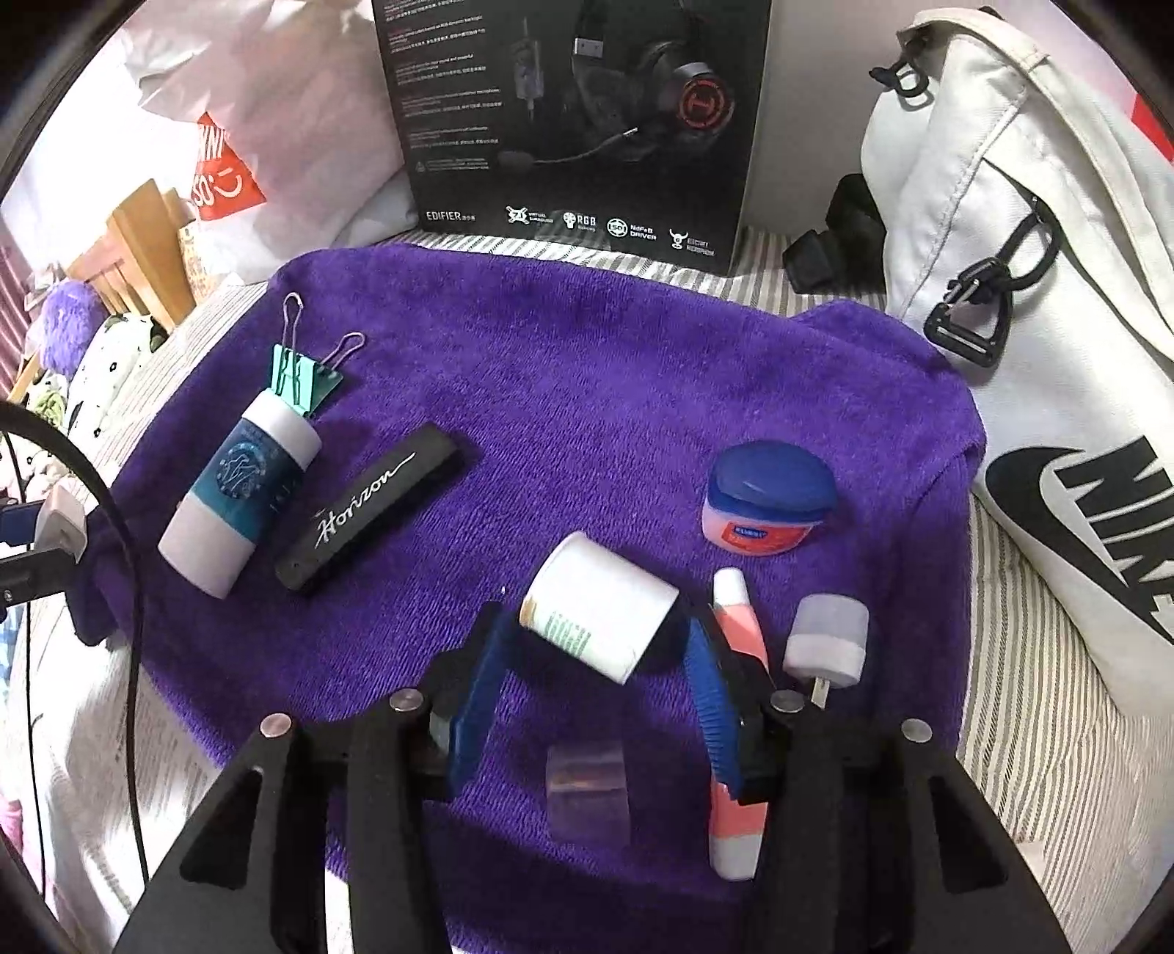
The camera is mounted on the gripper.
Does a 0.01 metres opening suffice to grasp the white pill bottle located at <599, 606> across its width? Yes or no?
no
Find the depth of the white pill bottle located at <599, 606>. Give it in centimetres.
About 10.3 centimetres.
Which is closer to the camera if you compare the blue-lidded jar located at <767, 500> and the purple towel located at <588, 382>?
the blue-lidded jar
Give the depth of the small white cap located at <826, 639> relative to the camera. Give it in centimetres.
Its depth is about 10.2 centimetres.
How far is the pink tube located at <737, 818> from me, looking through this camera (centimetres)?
It's roughly 8.8 centimetres from the lens.
